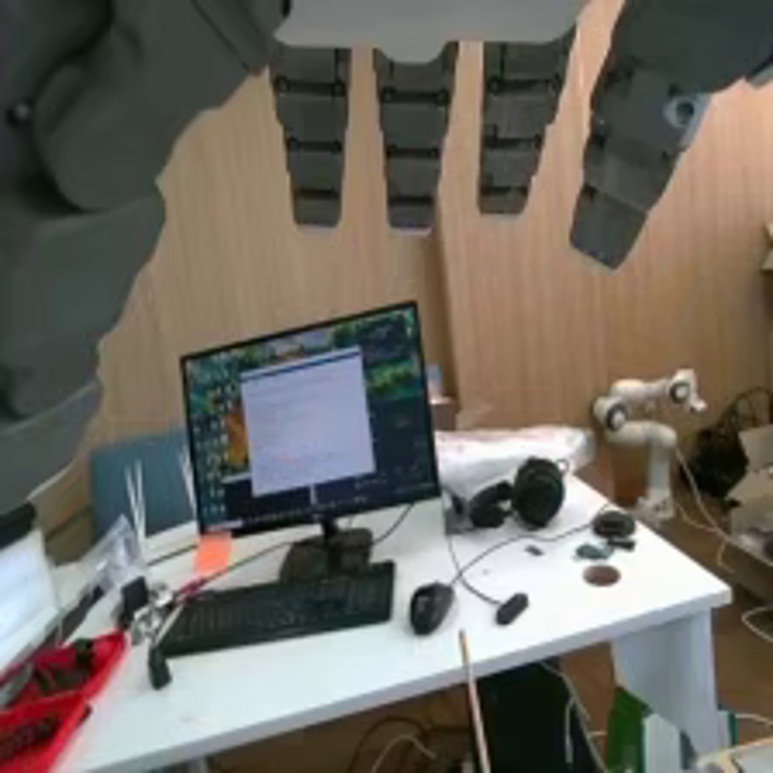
The longest visible dimension of the monitor is 54.3 cm.
Seen from the camera, the mouse @ (429, 605) lies at a depth of 78.0 cm.
Between the monitor and the black keyboard, the one lying at greater depth is the monitor.
